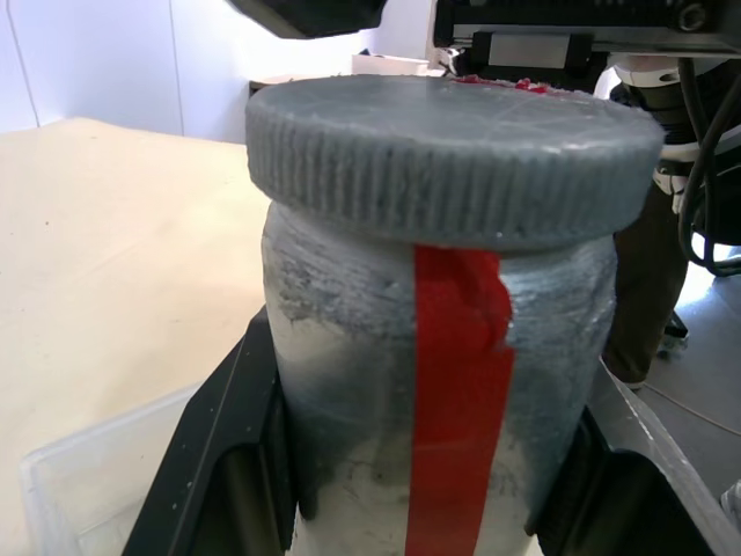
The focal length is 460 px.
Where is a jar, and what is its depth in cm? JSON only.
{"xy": [382, 383], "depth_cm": 5.6}
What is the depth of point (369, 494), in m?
0.062
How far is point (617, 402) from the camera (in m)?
0.064
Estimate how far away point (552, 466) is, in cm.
6.2
